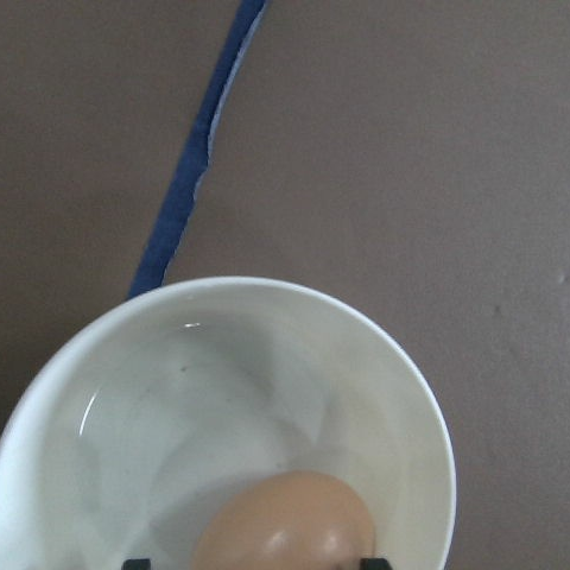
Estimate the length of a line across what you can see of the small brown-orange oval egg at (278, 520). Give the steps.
Real span ≈ 5.3 cm
Opposite edges: (211, 520), (373, 520)
Span in the image = 373 − 211 = 162 px
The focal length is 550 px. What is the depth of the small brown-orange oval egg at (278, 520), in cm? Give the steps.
Distance = focal length × real span / span in the image = 550 × 5.3 / 162 = 18.0 cm
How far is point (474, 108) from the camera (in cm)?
19.5
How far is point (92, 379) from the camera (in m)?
0.172
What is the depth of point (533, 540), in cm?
20.4
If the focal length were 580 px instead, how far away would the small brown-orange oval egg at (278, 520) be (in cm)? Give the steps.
Distance = focal length × real span / span in the image = 580 × 5.3 / 162 = 19.0 cm
